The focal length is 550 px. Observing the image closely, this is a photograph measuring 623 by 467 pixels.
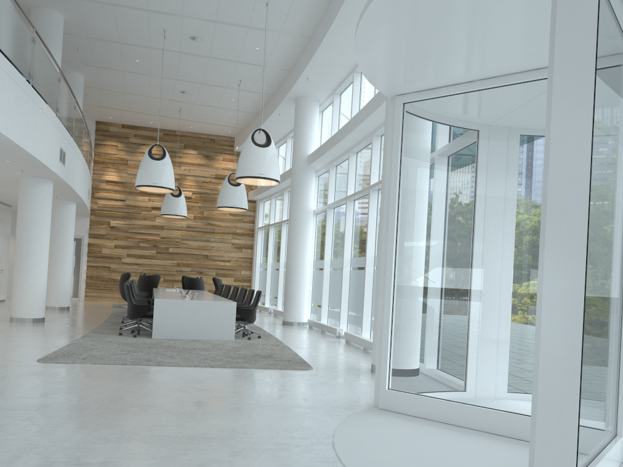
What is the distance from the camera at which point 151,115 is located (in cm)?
1950

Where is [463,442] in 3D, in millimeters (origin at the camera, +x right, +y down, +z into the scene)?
(1227, 1678, 4289)

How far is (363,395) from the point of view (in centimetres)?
592

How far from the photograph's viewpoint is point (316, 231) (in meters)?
15.5

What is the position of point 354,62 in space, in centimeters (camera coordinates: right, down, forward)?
(97, -381, 1248)

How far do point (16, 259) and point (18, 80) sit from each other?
446 cm

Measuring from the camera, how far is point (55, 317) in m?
13.1

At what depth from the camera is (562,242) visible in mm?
2443

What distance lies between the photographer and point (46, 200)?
464 inches

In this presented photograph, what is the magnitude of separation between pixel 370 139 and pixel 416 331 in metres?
6.89

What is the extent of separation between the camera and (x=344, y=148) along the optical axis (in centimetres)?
1265

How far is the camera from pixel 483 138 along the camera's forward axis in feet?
16.3

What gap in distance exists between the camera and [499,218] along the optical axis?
4801mm

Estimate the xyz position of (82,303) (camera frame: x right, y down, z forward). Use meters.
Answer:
(-7.81, 2.40, 18.53)

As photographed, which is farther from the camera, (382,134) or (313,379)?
(382,134)

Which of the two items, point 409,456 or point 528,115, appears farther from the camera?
point 528,115

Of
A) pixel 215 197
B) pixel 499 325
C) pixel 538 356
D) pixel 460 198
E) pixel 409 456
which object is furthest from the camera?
pixel 215 197

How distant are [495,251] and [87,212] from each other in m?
16.6

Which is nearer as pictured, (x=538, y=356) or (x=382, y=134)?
(x=538, y=356)

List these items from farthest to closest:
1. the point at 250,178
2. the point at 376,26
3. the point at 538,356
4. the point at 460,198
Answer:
1. the point at 250,178
2. the point at 460,198
3. the point at 376,26
4. the point at 538,356

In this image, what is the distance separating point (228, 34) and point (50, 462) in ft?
36.5

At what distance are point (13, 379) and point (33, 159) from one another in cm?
527

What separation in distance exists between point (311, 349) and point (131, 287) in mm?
4391
